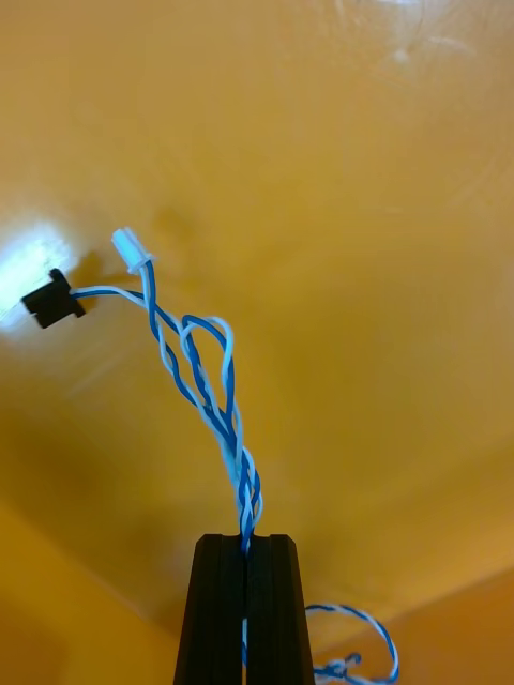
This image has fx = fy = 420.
measured depth of the white plug at (131,247)	9.3 cm.
the spot at pixel (481,304) vs the spot at pixel (337,611) nearer	The spot at pixel (481,304).
measured depth of the black plug at (50,300)	9.8 cm.
line length the black plug at (50,300) to the white plug at (131,247)	2.3 cm.
